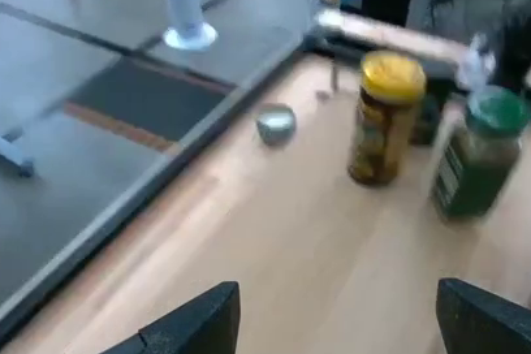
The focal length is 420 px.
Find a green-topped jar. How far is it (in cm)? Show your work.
Position in the image: (482, 152)
Edges: (458, 217), (505, 90)
Span in the image = sqrt((505 - 458)^2 + (217 - 90)^2) = 135 px
Physical span ≈ 10.6 cm
Depth = focal length * physical span / span in the image = 420 * 10.6 / 135 = 33.0 cm
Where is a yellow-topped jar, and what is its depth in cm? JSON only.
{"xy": [392, 90], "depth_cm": 31.1}
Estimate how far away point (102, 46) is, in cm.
241.1
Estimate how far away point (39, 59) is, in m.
2.309
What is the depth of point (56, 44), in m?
2.417
